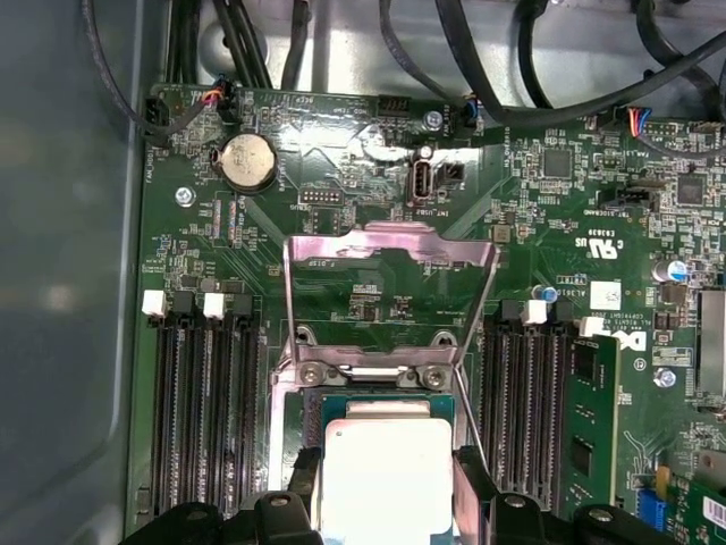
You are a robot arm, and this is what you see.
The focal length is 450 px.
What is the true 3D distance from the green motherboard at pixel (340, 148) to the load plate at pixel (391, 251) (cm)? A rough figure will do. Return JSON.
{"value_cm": 4}
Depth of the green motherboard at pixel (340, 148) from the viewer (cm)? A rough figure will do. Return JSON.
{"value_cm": 18}
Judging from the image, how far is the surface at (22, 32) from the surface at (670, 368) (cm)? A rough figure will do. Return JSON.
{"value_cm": 24}
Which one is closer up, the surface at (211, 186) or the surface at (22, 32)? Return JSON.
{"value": "surface at (22, 32)"}
